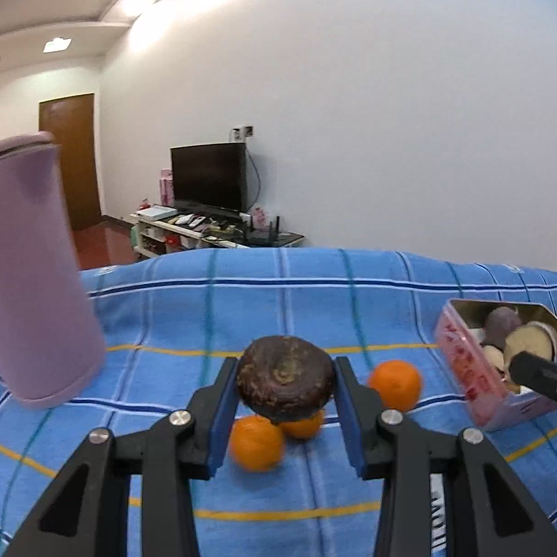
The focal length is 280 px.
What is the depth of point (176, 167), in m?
1.836
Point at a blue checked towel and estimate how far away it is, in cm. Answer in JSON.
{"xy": [173, 314], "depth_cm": 28.4}
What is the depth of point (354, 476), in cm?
15.8
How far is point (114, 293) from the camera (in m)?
0.294
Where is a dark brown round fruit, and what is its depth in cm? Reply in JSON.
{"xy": [284, 378], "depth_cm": 9.9}
